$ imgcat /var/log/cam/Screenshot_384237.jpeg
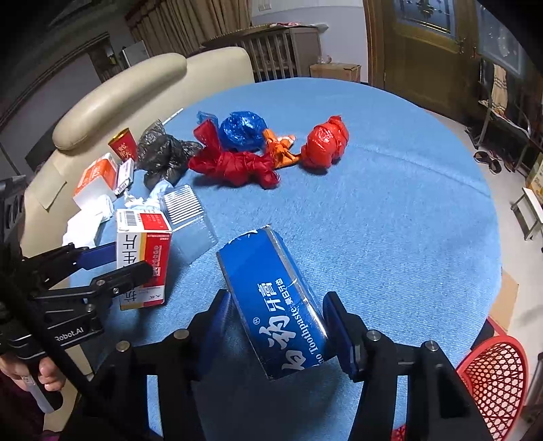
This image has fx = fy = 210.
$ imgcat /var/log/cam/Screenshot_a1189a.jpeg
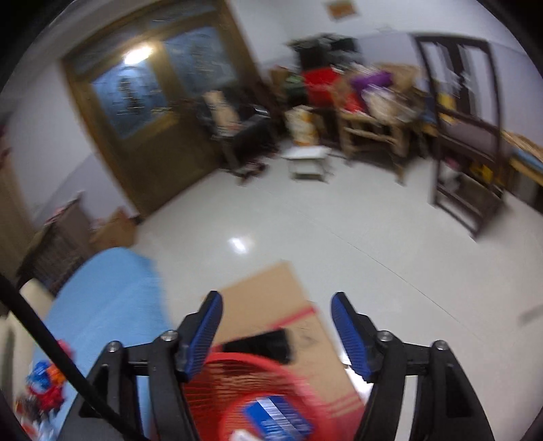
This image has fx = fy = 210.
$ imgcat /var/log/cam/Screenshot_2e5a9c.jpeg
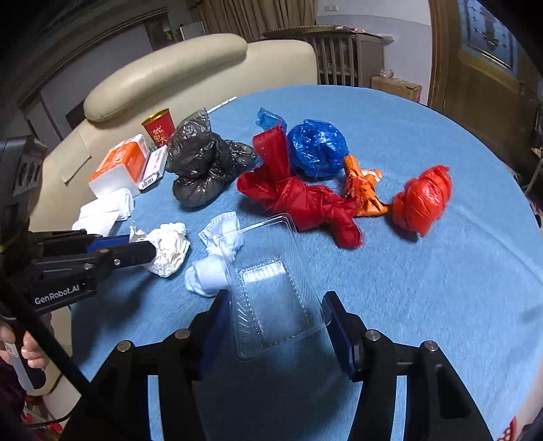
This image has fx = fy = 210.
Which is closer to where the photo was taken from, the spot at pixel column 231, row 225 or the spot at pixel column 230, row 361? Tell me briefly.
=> That would be the spot at pixel column 230, row 361.
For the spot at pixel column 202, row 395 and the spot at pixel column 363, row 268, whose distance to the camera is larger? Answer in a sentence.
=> The spot at pixel column 363, row 268 is the farther one.
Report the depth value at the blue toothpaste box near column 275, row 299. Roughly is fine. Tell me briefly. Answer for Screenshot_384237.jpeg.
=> I'd estimate 11 cm.
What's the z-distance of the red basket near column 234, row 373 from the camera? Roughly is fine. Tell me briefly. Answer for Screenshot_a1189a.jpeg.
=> The depth is 25 cm.
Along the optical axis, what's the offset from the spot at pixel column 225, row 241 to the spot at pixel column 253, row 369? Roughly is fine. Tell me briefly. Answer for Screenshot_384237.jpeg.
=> That's about -7 cm.
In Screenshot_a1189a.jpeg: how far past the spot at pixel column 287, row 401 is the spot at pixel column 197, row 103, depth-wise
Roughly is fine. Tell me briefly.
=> It's 169 cm deeper.
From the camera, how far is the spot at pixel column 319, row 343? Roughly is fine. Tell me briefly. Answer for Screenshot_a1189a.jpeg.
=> It's about 31 cm away.
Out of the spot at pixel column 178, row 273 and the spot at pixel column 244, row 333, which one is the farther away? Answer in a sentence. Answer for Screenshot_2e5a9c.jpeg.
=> The farther one is the spot at pixel column 178, row 273.
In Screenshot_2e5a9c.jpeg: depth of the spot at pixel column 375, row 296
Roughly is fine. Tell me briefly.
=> Somewhere near 14 cm.
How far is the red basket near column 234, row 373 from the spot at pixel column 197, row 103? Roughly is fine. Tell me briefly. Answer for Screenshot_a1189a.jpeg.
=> Roughly 256 cm in a straight line.
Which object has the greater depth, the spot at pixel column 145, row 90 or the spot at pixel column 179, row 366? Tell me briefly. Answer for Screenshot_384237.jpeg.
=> The spot at pixel column 145, row 90, I'd say.
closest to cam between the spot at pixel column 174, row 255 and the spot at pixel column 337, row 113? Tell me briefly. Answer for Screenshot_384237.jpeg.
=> The spot at pixel column 174, row 255.
